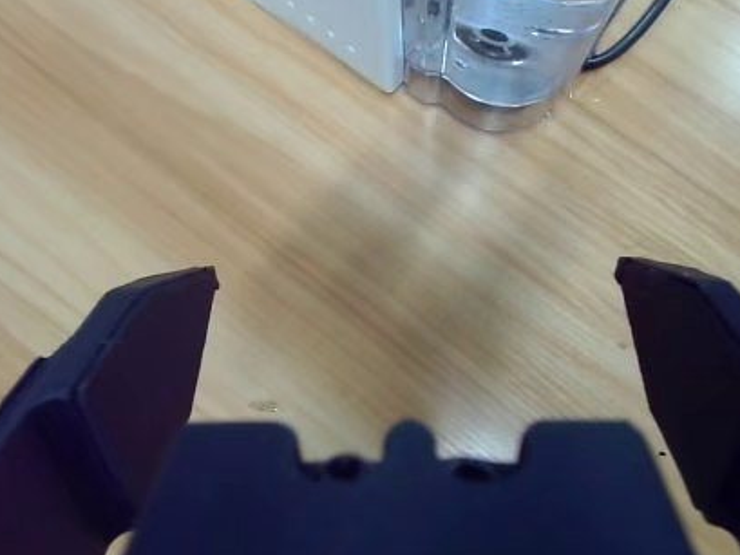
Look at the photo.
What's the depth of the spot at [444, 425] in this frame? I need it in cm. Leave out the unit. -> 24
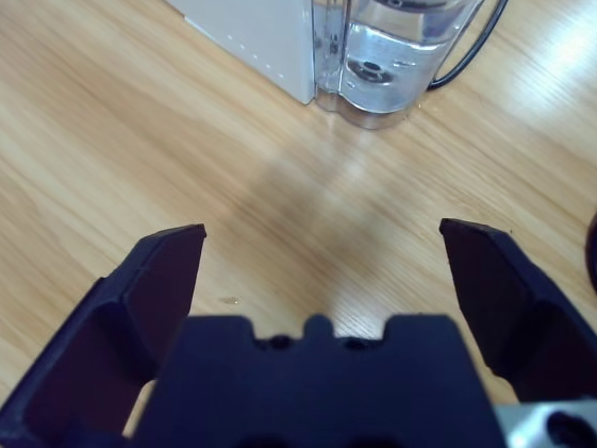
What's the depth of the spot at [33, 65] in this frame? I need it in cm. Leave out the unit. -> 27
